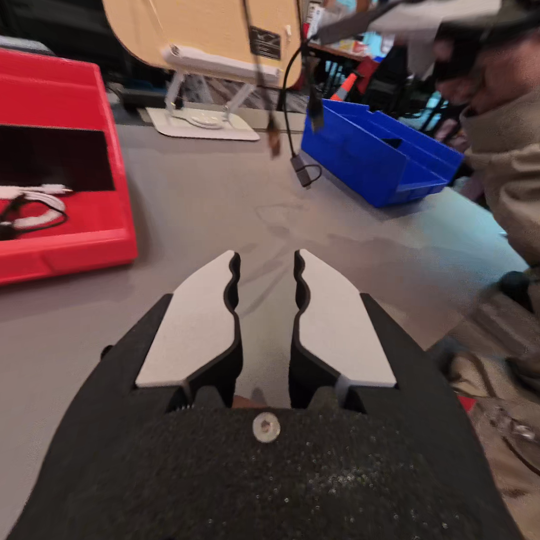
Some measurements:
Tell me the distance from the viewpoint to pixel x=279, y=108. 103.2 in
Tell me how far it is between pixel x=52, y=356 and pixel x=33, y=327. 1.3 in
Is it the case that pixel x=52, y=356 lies farther from the camera than pixel x=344, y=130? No
What is the depth value of pixel x=255, y=120? 24.8 in
